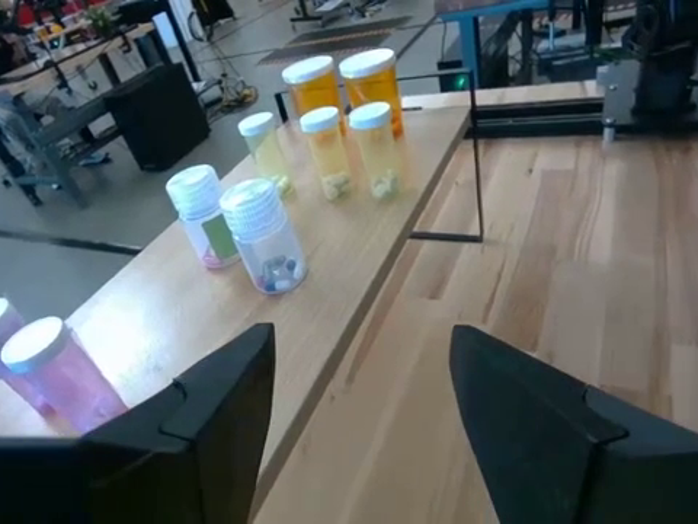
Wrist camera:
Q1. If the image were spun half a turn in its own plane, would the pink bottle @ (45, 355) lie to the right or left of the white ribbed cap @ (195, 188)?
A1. right

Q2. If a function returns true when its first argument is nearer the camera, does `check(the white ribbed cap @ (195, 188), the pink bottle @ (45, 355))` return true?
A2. no

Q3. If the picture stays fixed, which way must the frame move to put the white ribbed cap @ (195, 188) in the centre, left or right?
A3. left

